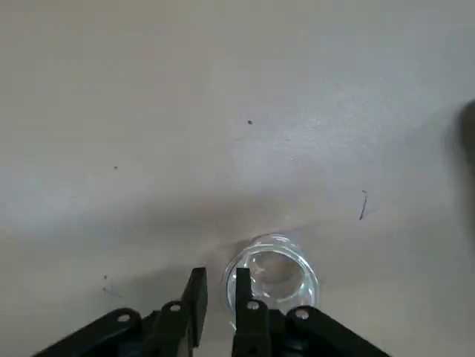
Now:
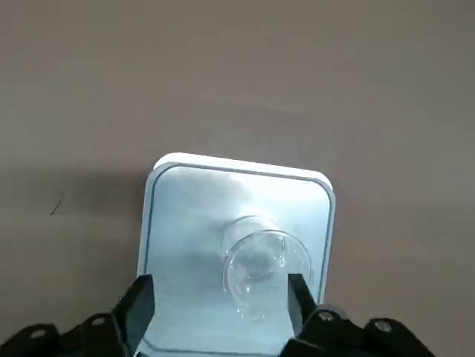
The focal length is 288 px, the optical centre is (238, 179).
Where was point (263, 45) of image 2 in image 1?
out of view
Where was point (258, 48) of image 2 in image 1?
out of view
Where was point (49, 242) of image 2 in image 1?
[373, 252]
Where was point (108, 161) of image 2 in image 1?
[405, 137]
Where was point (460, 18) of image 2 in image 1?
out of view
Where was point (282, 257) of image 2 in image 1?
out of view
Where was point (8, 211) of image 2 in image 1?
[319, 232]
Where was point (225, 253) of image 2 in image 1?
out of view
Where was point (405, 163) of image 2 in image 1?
out of view
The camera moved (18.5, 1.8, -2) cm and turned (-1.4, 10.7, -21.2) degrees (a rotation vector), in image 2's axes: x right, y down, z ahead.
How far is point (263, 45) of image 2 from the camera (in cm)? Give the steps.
Same point in image 1: out of view, so can't triangulate
Depth by eye ≈ 24.0 cm
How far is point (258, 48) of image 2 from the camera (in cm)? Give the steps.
Same point in image 1: out of view, so can't triangulate
Depth by eye ≈ 24.0 cm
